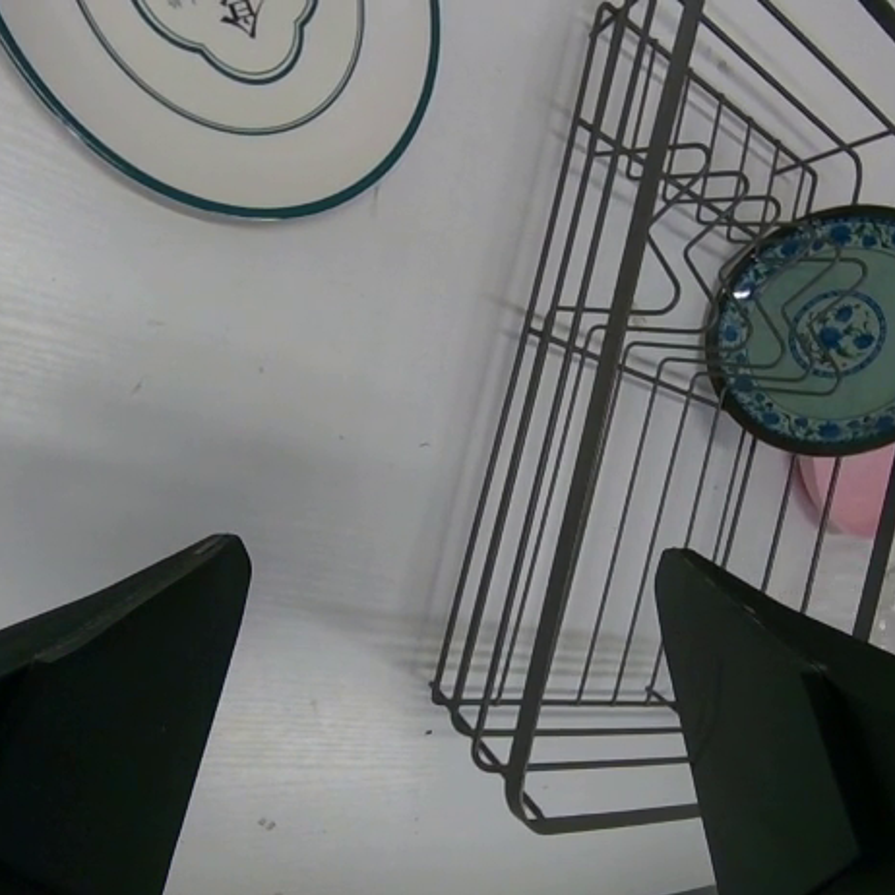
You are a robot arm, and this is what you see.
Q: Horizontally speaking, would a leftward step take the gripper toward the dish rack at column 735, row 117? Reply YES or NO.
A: NO
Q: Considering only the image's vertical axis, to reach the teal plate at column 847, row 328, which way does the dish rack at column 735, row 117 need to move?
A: down
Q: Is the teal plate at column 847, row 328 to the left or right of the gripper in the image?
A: right
